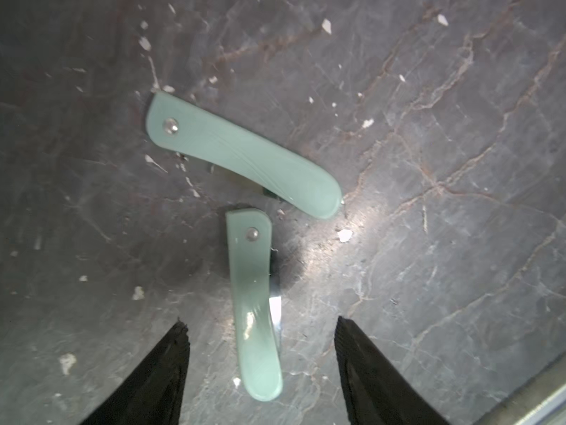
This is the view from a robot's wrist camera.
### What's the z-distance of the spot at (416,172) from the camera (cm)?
~13.2 centimetres

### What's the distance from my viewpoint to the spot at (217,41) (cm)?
~10.4 centimetres

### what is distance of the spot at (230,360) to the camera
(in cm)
~13.4 centimetres

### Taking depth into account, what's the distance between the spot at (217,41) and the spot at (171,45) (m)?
~0.021 metres

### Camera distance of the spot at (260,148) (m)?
~0.107 metres

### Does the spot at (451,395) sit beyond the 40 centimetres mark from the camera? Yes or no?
No

